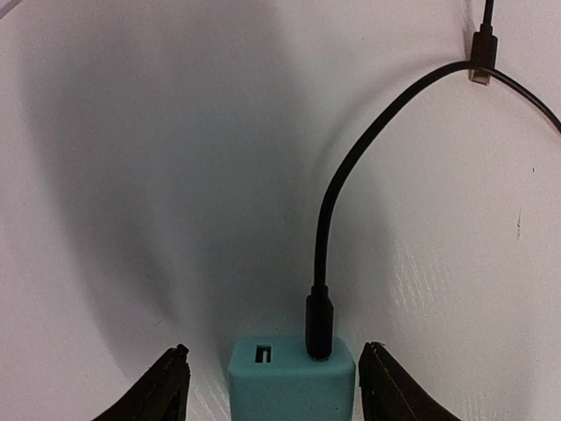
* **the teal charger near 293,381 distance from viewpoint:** 7.9 cm.
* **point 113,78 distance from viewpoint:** 9.7 cm.
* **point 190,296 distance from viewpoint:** 10.4 cm.
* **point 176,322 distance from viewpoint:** 10.5 cm.
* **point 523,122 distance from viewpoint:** 10.0 cm.
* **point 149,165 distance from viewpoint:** 10.0 cm.
